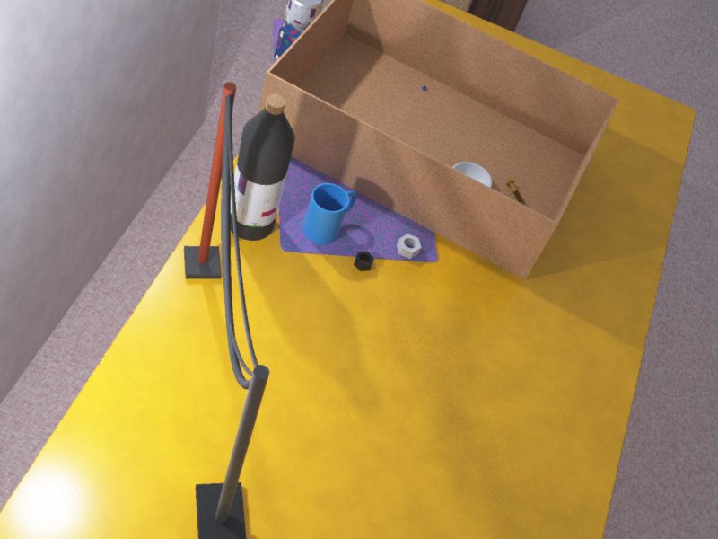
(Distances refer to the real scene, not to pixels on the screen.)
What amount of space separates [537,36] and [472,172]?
1.721m

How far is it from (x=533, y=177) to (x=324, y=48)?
0.519 m

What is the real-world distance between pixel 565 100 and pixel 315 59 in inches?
20.82

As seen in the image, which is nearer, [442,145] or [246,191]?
[246,191]

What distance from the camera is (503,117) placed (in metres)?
2.167

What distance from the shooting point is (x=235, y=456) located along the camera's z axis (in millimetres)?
1309

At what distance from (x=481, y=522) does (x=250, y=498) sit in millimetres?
369

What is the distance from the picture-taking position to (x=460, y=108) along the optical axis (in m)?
2.154

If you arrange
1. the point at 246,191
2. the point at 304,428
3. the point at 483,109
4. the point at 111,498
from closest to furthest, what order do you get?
1. the point at 111,498
2. the point at 304,428
3. the point at 246,191
4. the point at 483,109

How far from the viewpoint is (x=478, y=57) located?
6.886 ft

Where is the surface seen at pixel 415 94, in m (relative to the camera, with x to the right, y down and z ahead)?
(0.120, -0.375, 2.148)

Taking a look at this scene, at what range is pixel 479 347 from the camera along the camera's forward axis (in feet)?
5.883

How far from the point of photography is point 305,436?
1612mm

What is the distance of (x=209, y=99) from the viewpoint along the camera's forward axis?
3.036 m

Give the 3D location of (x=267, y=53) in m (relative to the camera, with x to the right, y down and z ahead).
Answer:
(-0.296, -0.694, 3.213)

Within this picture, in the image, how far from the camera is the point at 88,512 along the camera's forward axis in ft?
4.794

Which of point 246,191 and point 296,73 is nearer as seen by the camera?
point 246,191

